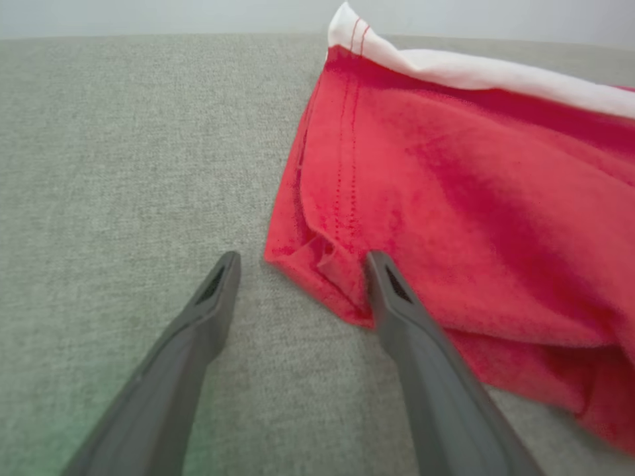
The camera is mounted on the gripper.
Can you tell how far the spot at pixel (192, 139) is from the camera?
14.2 centimeters
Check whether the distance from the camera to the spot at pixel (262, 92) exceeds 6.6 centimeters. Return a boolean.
True
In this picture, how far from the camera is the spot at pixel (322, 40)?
19.4 centimeters
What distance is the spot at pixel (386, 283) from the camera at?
9.0 centimeters
